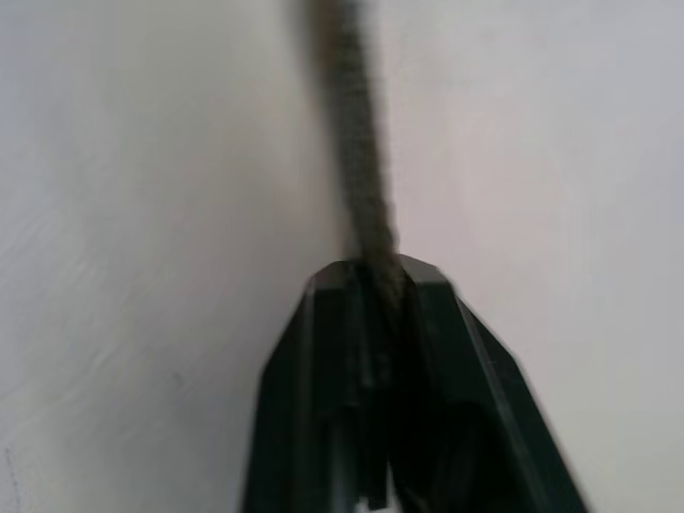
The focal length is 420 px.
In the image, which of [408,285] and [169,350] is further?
[169,350]

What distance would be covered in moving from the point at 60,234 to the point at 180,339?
37 mm

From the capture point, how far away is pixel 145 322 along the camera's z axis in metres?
0.097

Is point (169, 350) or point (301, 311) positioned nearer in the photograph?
point (301, 311)

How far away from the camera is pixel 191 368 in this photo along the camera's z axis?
96 mm

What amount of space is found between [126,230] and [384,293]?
64 millimetres

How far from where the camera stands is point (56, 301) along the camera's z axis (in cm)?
9.7

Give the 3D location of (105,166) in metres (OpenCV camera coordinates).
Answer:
(-0.055, -0.020, 0.099)

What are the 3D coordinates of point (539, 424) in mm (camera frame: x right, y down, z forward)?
(30, 26, 60)

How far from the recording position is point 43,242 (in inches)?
3.83

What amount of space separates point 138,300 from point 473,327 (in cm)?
7.5

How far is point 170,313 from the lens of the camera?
9.7 cm

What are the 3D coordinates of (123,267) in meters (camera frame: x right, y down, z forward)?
(-0.050, 0.004, 0.098)

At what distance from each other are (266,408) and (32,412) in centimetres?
6.9

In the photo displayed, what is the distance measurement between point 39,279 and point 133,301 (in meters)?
0.022

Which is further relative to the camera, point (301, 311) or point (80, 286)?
point (80, 286)

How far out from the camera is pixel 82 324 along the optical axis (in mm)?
97

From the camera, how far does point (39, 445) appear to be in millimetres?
95

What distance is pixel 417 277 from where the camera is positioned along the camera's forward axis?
0.070m

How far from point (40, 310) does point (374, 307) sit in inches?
3.12

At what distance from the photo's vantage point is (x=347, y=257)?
3.47 inches
